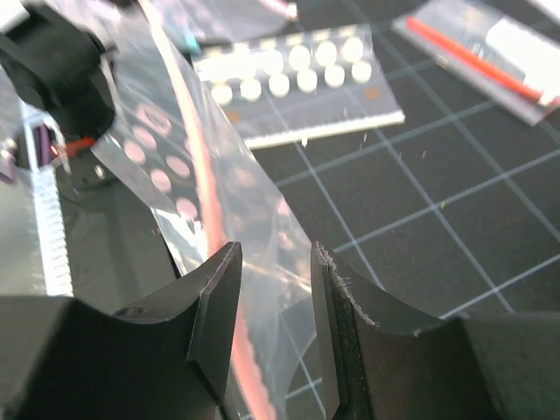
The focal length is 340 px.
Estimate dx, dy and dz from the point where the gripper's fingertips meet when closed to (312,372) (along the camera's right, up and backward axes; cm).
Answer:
(3.2, -13.5, -17.1)

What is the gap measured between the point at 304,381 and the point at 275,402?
1.25 inches

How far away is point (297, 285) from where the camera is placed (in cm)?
37.4

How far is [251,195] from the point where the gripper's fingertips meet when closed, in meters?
0.289

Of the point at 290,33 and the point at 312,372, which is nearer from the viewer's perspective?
the point at 312,372

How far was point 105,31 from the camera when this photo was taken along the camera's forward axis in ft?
1.593

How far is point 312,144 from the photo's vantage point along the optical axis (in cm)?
44.1

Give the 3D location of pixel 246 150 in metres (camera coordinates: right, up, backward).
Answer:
(-0.045, 0.076, -0.442)

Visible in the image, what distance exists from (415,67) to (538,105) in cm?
17.5

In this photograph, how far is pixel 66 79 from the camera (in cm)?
34.1

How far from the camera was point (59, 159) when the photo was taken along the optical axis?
426mm

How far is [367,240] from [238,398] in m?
0.205

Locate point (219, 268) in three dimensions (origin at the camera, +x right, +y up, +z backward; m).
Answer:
(-0.020, -0.018, -0.108)

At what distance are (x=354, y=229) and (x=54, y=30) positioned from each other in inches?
14.55

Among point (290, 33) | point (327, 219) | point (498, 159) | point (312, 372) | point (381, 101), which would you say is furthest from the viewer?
point (290, 33)

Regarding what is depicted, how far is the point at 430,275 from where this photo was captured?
363 millimetres

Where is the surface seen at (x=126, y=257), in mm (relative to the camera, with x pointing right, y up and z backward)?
(-167, -52, -368)

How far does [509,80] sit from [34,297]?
608 mm

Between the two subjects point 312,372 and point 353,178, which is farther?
point 353,178

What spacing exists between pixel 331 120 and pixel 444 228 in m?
0.198

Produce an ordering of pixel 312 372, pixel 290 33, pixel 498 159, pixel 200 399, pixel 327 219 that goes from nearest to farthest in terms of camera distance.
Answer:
pixel 200 399, pixel 312 372, pixel 327 219, pixel 498 159, pixel 290 33

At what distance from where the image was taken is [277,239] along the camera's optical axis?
0.403m

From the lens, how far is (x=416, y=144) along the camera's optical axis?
442 mm

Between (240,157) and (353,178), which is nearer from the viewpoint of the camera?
(353,178)

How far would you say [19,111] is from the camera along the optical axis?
0.462 metres

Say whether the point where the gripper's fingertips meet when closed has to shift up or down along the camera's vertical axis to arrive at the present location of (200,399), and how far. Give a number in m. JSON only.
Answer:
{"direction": "down", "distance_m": 0.027}

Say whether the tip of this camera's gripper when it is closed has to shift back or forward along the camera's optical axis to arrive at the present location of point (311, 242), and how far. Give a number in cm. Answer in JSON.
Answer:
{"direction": "forward", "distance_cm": 23.0}
